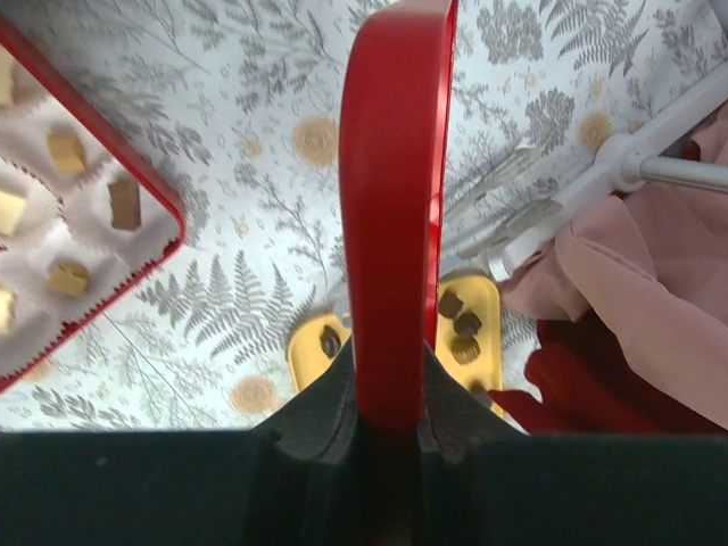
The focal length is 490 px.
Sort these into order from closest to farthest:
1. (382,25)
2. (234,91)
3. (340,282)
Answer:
(382,25) < (234,91) < (340,282)

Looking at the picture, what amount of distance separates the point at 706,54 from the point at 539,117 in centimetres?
22.2

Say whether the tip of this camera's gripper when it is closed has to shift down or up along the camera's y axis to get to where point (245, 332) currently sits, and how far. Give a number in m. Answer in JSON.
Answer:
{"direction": "down", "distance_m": 0.033}

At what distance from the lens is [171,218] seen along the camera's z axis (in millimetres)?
367

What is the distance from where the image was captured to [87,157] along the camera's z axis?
13.54 inches

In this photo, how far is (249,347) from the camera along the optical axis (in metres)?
0.446

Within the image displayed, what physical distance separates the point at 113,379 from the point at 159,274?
0.326 feet

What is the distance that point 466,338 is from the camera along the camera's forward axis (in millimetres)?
502

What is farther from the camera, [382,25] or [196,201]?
[196,201]

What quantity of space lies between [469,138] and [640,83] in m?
0.207

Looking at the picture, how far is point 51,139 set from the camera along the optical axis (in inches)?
13.04

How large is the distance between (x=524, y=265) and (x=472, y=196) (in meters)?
0.093

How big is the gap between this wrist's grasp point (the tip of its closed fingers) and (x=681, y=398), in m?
0.253

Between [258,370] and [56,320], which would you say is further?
[258,370]

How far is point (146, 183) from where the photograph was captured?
0.325m

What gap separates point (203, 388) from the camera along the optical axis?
445mm

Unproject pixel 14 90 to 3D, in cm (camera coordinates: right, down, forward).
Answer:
(-21.6, -11.3, 31.8)

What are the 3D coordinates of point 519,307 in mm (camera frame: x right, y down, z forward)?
(164, 37, 506)

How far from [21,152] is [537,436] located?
0.384 meters

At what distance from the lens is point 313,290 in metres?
0.447

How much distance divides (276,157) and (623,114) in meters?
0.360

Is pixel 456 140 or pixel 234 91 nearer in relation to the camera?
pixel 234 91

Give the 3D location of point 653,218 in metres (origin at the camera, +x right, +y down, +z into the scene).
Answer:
(0.301, -0.056, 0.486)

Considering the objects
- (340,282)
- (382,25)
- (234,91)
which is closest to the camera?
(382,25)

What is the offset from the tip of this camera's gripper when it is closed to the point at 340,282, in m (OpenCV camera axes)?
(-0.029, -0.011, 0.304)

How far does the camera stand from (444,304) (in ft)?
1.593

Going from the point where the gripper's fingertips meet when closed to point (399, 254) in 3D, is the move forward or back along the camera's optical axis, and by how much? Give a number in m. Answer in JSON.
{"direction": "back", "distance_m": 0.080}
